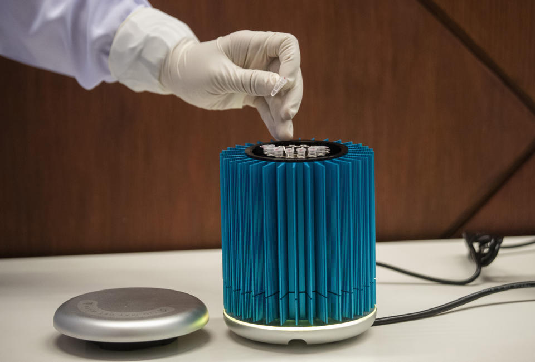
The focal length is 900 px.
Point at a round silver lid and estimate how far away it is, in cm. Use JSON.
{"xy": [131, 314], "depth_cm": 79.1}
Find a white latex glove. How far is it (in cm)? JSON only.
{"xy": [210, 67], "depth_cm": 97.0}
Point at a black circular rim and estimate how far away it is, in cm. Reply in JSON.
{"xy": [331, 145], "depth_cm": 84.2}
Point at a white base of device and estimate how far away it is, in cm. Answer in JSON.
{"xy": [300, 331], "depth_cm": 78.2}
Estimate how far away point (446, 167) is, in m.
1.221
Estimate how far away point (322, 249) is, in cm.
78.1
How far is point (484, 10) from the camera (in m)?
1.186
